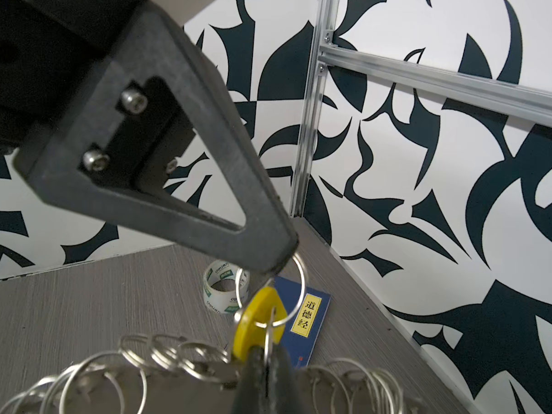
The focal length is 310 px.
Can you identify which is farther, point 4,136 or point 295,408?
point 4,136

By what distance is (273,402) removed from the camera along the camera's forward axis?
0.229ft

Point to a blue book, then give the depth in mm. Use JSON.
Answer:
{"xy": [305, 324], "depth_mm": 549}

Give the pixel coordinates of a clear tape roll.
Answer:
(224, 297)

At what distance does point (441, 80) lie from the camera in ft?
1.463

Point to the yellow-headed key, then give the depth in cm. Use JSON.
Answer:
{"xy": [256, 324], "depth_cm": 10.1}

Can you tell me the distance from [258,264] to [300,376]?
0.029 meters

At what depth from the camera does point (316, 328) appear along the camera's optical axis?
54.7 centimetres

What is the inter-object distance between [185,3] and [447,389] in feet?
1.981

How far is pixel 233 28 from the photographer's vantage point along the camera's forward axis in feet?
1.969

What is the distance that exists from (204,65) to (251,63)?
0.614m

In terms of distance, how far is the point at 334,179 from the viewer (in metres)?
0.754

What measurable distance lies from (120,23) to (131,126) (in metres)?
0.027

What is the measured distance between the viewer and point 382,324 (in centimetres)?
59.4

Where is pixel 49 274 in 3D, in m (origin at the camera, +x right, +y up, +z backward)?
(-0.445, -0.123, -0.597)

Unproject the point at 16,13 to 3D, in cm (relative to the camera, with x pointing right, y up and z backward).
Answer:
(-6.2, 4.4, -6.8)

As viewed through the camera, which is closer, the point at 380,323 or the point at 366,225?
the point at 380,323

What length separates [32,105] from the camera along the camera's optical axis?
0.085m

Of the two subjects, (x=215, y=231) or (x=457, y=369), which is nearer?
(x=215, y=231)

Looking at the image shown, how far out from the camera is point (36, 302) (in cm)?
54.4
